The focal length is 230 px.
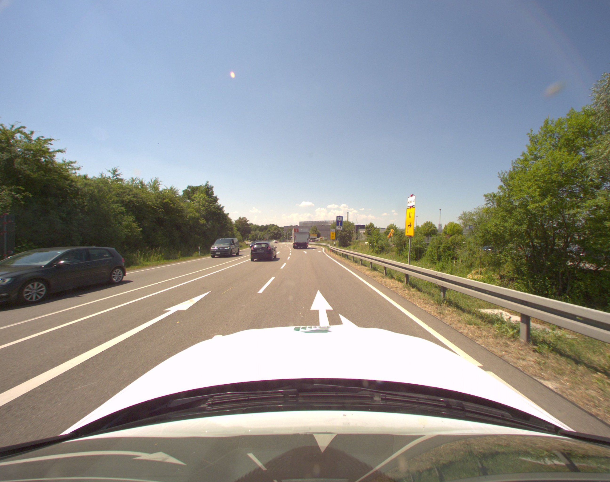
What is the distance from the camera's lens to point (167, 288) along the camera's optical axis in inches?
301

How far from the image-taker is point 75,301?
20.0 ft

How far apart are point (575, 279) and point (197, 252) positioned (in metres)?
31.1

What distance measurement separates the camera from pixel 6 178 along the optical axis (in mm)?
11261

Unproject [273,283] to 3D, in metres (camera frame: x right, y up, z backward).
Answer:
(-1.27, -1.56, -8.13)

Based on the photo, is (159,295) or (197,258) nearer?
(159,295)

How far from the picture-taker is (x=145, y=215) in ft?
70.1

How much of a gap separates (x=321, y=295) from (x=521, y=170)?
14726 millimetres

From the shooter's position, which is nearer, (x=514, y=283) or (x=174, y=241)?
(x=514, y=283)

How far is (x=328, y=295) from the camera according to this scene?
6.43 metres

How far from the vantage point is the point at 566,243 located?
1262 cm

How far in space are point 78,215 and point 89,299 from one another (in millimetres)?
11347

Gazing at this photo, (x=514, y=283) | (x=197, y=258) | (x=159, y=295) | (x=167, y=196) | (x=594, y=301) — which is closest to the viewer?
(x=159, y=295)

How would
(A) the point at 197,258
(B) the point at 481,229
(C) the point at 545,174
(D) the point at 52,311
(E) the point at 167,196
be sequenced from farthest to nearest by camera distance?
(E) the point at 167,196 > (A) the point at 197,258 > (B) the point at 481,229 > (C) the point at 545,174 > (D) the point at 52,311

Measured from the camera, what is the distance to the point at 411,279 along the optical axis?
854 cm

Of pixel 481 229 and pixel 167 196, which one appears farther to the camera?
pixel 167 196

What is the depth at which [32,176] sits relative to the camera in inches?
467

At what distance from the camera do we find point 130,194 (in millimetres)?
19772

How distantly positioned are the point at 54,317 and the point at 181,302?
2.33 meters

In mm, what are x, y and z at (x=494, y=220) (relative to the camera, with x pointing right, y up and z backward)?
(11310, 1173, -13967)

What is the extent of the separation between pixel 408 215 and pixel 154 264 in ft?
53.9

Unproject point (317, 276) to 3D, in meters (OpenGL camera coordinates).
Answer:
(0.34, -1.53, -9.72)

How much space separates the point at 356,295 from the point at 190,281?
6426 mm
